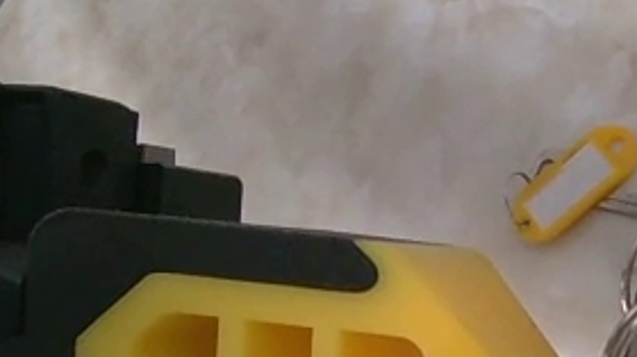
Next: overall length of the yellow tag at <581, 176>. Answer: around 4.8 centimetres
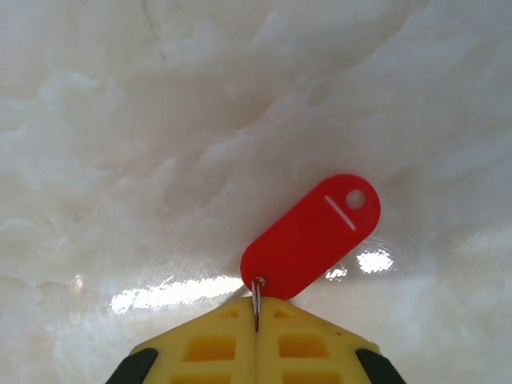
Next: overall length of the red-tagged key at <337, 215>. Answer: around 4.4 centimetres
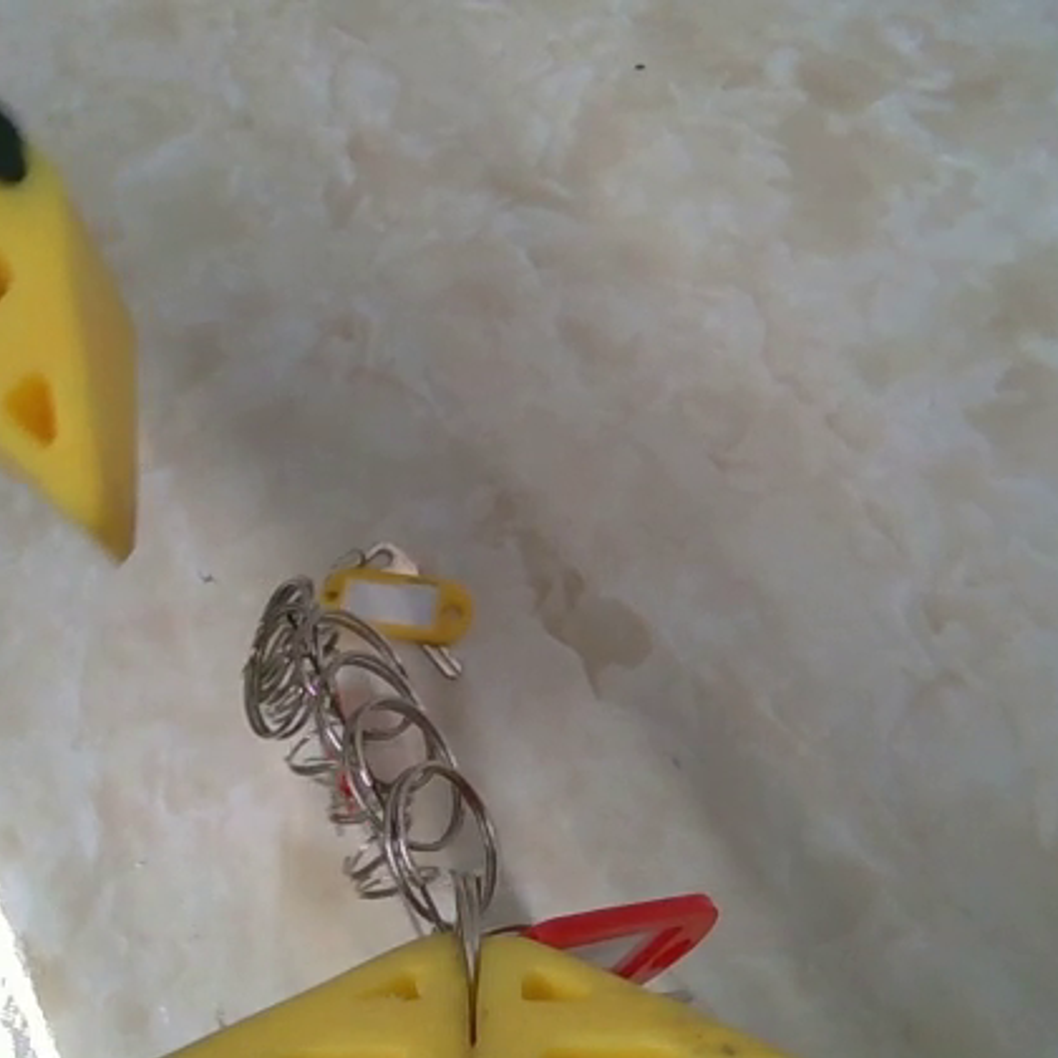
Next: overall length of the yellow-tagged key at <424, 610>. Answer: around 4.9 centimetres
